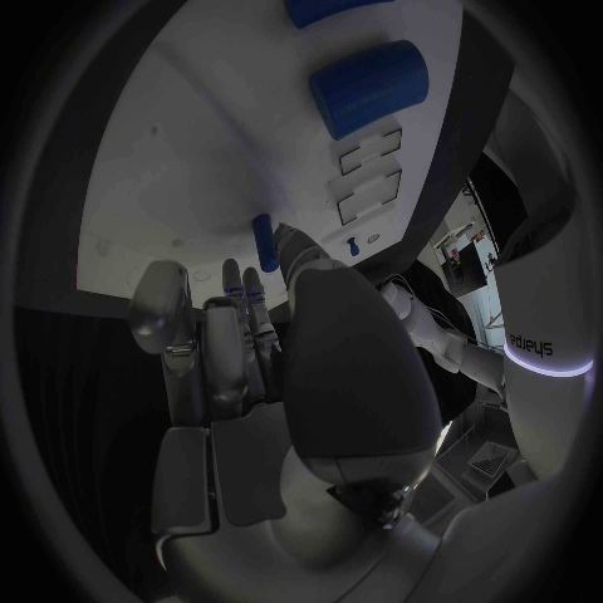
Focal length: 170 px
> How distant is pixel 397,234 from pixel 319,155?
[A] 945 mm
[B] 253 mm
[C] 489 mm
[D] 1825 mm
[B] 253 mm
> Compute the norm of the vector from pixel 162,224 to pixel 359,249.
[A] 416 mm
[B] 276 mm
[B] 276 mm
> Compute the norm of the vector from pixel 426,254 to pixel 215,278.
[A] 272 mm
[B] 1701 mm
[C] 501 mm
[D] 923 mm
[B] 1701 mm
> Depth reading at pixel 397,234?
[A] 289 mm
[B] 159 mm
[A] 289 mm
